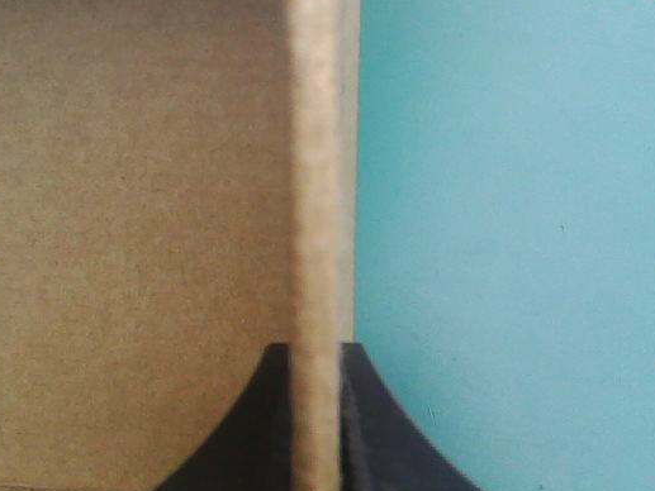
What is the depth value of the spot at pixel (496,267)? Around 44.1 centimeters
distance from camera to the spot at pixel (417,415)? Around 41.4 centimeters
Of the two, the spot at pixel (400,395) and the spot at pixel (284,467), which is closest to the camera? The spot at pixel (284,467)
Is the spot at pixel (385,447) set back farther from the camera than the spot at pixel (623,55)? Nope
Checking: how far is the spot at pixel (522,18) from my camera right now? Around 50.7 centimeters
